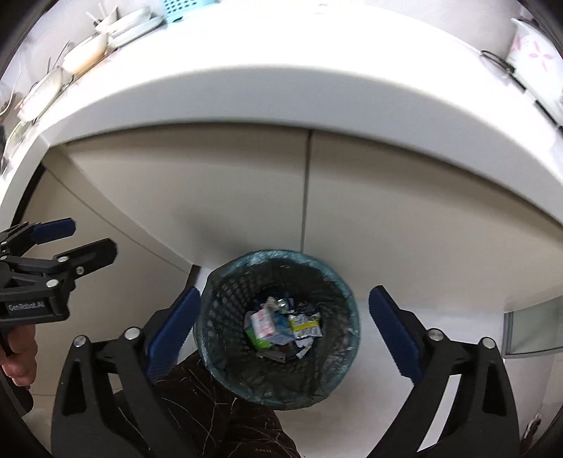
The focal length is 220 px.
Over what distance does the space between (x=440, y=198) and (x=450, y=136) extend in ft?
0.30

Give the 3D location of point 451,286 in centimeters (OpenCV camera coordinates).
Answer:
(36.3, 12.5, 36.4)

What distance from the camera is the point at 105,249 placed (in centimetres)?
11.6

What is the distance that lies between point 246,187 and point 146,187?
0.18 meters

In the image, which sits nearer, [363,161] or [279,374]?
[363,161]

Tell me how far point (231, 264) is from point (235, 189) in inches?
6.87

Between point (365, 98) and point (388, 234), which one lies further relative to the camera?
point (388, 234)

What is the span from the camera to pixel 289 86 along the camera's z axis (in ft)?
0.30

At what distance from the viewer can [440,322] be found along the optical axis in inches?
28.94

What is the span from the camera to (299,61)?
80mm

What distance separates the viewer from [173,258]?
681 mm

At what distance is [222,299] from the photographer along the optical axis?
0.38 m

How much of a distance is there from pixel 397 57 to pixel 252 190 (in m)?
0.18

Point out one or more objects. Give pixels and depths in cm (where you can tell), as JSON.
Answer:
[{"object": "mesh bin", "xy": [278, 328]}, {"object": "white counter", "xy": [282, 92], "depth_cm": 9.5}, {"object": "pale floor", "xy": [376, 376], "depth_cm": 67.9}, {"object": "cabinet doors", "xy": [246, 183], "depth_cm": 21.8}]

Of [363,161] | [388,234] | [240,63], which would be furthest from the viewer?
[388,234]

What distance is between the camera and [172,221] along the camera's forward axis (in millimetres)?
390

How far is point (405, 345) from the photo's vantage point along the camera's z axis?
6.8 cm

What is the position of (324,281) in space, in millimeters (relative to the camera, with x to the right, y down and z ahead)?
(66, 90, 368)
